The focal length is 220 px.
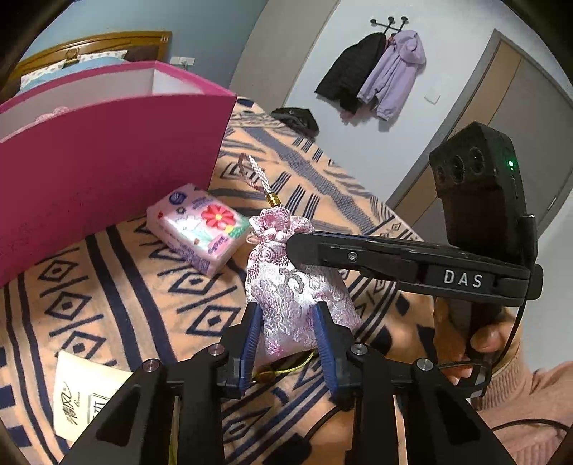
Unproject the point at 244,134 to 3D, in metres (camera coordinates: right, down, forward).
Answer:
(-0.079, -0.214, 0.352)

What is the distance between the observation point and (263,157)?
310 mm

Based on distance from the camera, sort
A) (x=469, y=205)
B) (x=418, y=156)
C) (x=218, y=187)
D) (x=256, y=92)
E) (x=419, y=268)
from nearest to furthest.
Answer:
(x=419, y=268) → (x=469, y=205) → (x=218, y=187) → (x=418, y=156) → (x=256, y=92)

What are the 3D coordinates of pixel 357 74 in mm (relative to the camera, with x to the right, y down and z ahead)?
(420, -1086, 972)

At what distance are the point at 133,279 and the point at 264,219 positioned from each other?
103 mm

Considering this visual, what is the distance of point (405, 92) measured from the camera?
3.036ft

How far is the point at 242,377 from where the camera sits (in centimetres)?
6.8

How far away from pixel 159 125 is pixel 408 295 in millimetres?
307

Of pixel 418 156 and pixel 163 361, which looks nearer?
pixel 163 361

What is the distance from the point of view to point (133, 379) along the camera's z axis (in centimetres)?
5.3

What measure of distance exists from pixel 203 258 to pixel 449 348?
0.19m

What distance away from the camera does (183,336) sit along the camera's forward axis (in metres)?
0.12

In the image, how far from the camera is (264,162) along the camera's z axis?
0.30 metres

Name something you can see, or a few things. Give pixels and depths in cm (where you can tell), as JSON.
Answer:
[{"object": "open magenta box", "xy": [107, 157]}, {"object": "flowered tissue pack", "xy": [198, 229], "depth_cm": 14.8}, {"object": "white card", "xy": [82, 397]}]

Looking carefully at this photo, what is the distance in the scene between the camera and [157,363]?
6.4 cm

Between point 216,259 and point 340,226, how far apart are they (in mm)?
182

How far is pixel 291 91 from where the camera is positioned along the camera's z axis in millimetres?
1442

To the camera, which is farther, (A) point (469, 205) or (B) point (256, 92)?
(B) point (256, 92)
